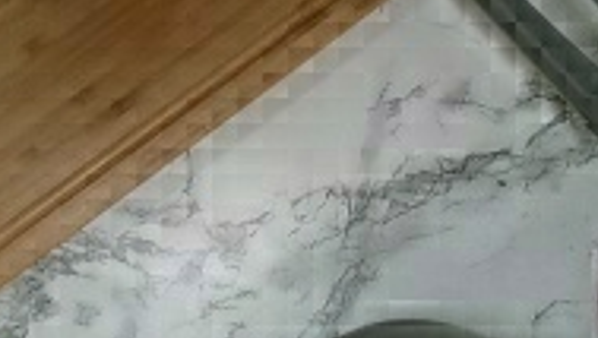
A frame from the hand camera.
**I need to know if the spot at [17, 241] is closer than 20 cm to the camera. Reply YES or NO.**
NO.

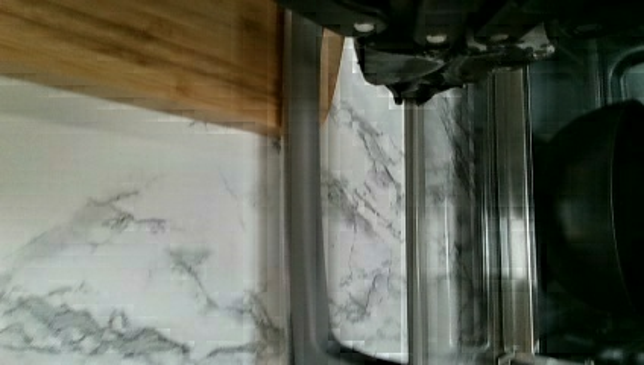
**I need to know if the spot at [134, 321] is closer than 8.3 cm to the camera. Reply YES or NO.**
NO.

